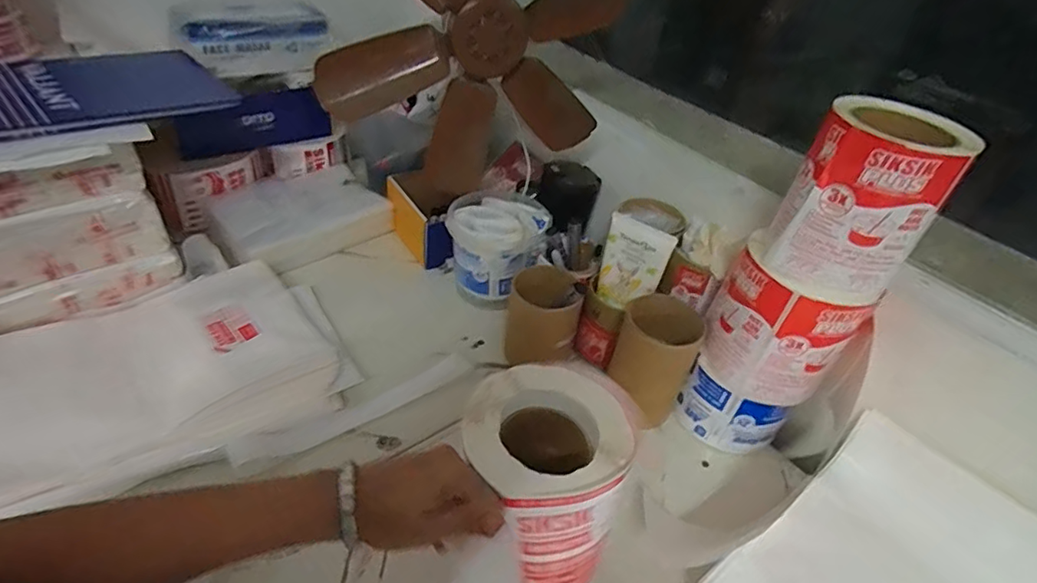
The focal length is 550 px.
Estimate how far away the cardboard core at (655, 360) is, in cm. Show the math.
Opposite edges: (690, 305), (647, 427)
True span ≈ 13.7 cm
Span in the image = sqrt((690 - 647)^2 + (427 - 305)^2) = 129 px
Depth = focal length * true span / span in the image = 550 * 13.7 / 129 = 58.4 cm
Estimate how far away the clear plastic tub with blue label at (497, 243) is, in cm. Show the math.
Opposite edges: (497, 192), (497, 308)
True span ≈ 15.8 cm
Span in the image = 308 - 192 = 116 px
Depth = focal length * true span / span in the image = 550 * 15.8 / 116 = 74.9 cm
